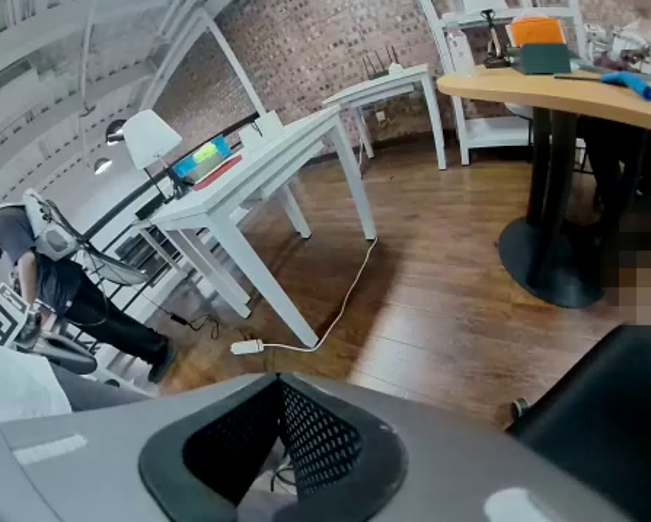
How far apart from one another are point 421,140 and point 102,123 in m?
6.28

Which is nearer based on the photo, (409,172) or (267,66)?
(409,172)

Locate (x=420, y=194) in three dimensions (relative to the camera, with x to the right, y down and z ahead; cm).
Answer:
(67.7, -46.2, 152.2)

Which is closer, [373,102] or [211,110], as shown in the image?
[373,102]

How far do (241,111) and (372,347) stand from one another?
11.498 feet

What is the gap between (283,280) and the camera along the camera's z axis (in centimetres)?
138.3

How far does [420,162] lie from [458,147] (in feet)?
1.35

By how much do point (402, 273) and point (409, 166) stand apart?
3.970ft

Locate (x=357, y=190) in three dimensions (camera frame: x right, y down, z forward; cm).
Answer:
(17.8, -37.6, 117.0)

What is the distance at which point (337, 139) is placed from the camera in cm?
98.7

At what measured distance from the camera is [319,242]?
60.79 inches

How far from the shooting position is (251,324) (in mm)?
1199

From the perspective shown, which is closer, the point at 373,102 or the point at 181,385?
the point at 181,385

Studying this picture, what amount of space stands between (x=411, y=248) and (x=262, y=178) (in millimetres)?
899

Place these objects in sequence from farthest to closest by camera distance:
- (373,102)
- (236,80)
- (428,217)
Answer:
(236,80) → (373,102) → (428,217)

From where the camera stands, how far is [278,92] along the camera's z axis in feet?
7.72

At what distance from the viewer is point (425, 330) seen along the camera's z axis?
0.86m

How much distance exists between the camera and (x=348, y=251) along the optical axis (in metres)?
1.36

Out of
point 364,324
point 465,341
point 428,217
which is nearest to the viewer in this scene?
point 465,341

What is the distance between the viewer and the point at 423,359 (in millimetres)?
783

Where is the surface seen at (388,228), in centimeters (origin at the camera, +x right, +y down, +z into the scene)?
(39.6, -20.4, 139.3)

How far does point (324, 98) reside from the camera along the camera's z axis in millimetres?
2240

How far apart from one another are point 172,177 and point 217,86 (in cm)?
304.8
